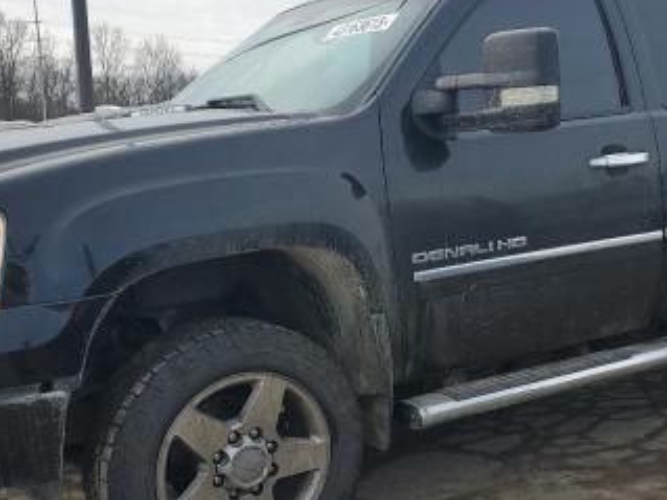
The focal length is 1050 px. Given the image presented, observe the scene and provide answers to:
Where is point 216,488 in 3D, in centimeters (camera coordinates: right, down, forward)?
(-34, 70, 306)

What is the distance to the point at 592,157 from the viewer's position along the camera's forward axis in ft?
12.3

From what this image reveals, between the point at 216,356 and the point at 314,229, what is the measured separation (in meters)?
0.49

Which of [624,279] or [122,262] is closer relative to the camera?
[122,262]

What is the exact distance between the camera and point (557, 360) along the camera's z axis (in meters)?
4.01

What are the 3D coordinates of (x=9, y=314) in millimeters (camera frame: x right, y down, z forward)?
(-842, 170, 2774)

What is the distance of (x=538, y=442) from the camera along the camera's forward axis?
14.4 ft

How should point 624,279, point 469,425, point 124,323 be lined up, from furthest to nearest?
point 469,425 → point 624,279 → point 124,323

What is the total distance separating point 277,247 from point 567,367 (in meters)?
1.28

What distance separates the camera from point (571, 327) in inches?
151

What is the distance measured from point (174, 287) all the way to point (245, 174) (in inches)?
17.1

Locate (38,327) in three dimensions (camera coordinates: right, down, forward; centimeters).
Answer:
(-77, 20, 280)

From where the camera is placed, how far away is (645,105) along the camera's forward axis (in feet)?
13.1

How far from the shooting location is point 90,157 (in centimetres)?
295

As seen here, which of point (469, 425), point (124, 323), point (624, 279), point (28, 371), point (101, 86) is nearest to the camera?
point (28, 371)

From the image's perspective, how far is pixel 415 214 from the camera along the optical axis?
3.39 m

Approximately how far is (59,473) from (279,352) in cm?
70

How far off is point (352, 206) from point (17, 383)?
111 cm

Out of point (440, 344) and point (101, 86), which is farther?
point (101, 86)

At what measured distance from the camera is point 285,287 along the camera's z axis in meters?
3.47

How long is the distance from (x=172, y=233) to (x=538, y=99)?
45.6 inches

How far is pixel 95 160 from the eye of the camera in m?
2.94

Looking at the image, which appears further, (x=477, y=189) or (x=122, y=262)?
(x=477, y=189)
